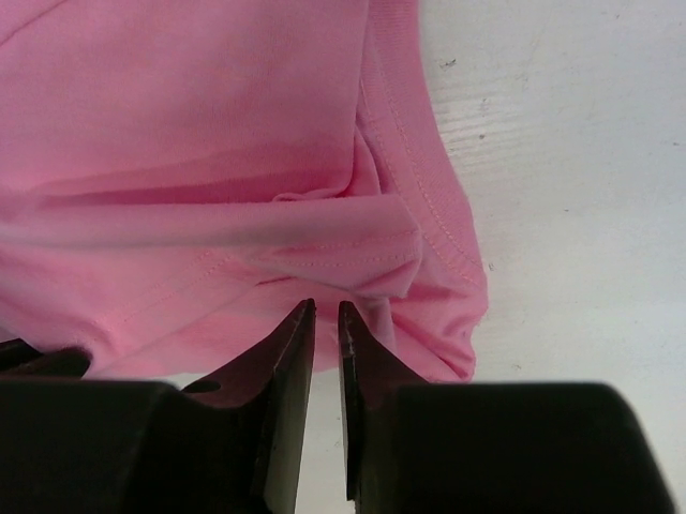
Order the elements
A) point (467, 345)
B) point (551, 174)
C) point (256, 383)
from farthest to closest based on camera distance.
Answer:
point (467, 345)
point (551, 174)
point (256, 383)

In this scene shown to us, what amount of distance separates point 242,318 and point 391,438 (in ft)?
0.505

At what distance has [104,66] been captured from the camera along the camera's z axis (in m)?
0.129

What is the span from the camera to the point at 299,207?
144 millimetres

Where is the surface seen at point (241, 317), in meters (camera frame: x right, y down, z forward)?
(-0.044, 0.024, 0.182)

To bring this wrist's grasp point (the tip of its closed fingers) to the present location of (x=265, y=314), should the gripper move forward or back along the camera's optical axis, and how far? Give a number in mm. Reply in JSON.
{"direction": "forward", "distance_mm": 30}

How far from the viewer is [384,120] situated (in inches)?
5.47

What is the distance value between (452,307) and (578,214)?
0.061 m

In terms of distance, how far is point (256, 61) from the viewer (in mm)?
129

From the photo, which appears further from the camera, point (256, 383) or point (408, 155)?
point (408, 155)

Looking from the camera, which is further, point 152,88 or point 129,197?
point 129,197

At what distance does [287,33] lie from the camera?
0.125 metres

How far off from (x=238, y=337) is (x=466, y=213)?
113mm

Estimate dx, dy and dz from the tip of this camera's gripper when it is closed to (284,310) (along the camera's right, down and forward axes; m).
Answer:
(-0.018, 0.003, 0.027)

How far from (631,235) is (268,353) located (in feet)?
0.507

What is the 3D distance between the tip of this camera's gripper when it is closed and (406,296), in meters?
0.037

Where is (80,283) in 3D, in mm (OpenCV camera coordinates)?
(-109, 8, 173)

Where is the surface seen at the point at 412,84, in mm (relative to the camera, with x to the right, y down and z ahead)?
(22, -58, 135)

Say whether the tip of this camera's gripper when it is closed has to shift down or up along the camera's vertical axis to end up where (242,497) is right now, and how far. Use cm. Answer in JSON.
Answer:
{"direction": "down", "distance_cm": 1.7}

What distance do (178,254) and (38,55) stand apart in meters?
0.076

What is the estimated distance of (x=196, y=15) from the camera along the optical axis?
0.122 metres

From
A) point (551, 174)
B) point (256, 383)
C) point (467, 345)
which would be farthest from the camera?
point (467, 345)

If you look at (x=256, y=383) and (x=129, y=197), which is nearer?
(x=256, y=383)

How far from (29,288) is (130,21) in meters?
0.117

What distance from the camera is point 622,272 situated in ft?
0.582

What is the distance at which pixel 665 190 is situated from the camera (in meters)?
0.155

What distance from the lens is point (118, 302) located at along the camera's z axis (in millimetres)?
178
